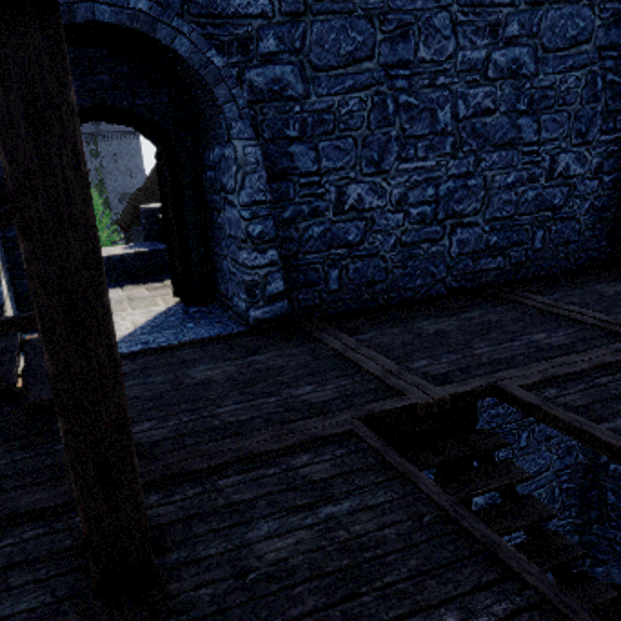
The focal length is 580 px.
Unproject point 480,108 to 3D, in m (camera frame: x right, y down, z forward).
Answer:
(2.29, -2.74, 8.35)

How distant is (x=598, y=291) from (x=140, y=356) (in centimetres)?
642

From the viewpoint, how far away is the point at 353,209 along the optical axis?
7908 millimetres

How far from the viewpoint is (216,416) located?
531 cm

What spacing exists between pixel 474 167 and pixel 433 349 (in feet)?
10.4

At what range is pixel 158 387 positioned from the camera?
604 cm

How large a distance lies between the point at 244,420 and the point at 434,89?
527cm

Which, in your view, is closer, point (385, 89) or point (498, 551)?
point (498, 551)

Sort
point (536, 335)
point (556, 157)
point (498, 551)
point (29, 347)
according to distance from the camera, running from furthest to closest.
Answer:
point (556, 157) → point (536, 335) → point (29, 347) → point (498, 551)

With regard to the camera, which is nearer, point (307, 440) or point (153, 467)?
point (153, 467)

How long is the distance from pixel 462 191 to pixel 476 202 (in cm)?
32

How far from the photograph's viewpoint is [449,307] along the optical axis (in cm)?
828

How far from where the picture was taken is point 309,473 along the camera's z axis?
4340 millimetres

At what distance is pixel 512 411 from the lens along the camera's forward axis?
10074 mm

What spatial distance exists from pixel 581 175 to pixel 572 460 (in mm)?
5193

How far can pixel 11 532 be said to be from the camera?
374 cm

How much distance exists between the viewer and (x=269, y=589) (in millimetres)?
3193

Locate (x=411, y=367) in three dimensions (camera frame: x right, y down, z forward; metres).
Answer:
(1.06, 0.63, 6.25)

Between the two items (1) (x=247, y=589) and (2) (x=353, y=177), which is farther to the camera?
(2) (x=353, y=177)

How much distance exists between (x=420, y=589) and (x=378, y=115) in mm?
6097

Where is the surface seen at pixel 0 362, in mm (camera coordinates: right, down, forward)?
(-2756, 470, 4956)

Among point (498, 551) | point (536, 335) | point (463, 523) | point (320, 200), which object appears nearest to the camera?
point (498, 551)

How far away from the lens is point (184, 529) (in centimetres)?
373
